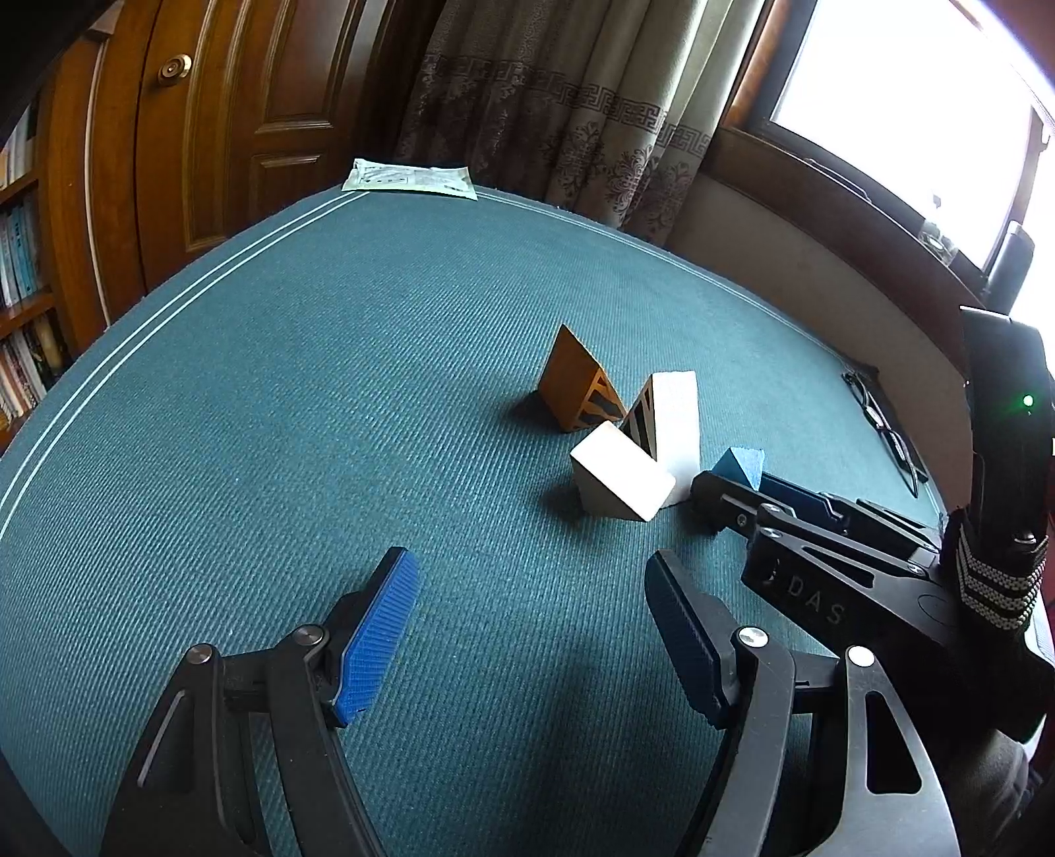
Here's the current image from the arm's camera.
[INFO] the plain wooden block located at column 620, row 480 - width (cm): 3.8
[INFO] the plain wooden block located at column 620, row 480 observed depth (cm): 14.5
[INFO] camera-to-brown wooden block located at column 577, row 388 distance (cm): 17.1
